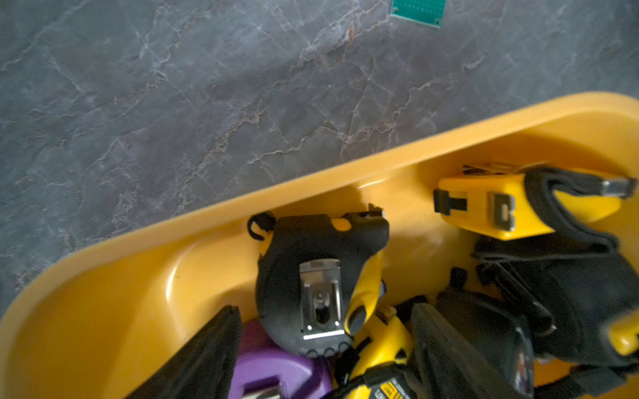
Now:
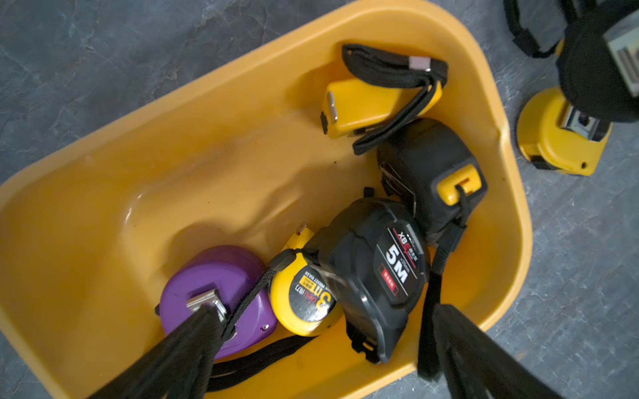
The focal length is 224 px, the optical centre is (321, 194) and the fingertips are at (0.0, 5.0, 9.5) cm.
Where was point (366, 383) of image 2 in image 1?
out of view
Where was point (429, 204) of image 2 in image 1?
[585, 342]
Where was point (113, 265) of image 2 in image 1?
[150, 321]
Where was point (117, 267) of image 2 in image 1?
[154, 323]
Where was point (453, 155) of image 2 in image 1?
[627, 288]
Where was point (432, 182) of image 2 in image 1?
[603, 322]
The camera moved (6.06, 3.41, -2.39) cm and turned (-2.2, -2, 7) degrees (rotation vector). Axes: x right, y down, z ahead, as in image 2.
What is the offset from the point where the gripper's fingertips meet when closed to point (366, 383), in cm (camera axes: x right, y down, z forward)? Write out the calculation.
In image 1: out of view, so can't triangulate
Estimated depth: about 12.2 cm
Right of the camera: about 2.5 cm
Down from the camera: about 9.7 cm
From the fingertips = (right, down, depth) - fingertips = (2.5, 9.7, 12.2) - (0.0, 5.0, 9.5) = (2.5, 4.7, 2.7) cm
Between the fingers? no
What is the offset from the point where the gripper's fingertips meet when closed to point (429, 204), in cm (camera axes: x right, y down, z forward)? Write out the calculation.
In image 1: (585, 342)
Lens distortion: small
Corrected for the turn = (585, 342) rotated by (2.2, 2, -7) degrees = (615, 302)
Disparity in x = 615 - 429 = 186 px
Pixels from centre = 615 - 321 = 294 px
Depth = (focal length * move right - pixels from centre * move ahead) / disparity = (224 * 6.06 - 294 * (-2.39)) / 186 = (1357.44 - (-702.66)) / 186 = 2060.1 / 186 = 11.1 cm
Right of the camera = (x - centre x) * depth / focal length = (429 - 321) * 11.1 / 224 = 5.4 cm
Down from the camera = (y - centre y) * depth / focal length = (204 - 194) * 11.1 / 224 = 0.5 cm
From the fingertips = (right, down, depth) - fingertips = (5.4, 0.5, 11.1) - (0.0, 5.0, 9.5) = (5.4, -4.5, 1.6) cm
Between the fingers? no
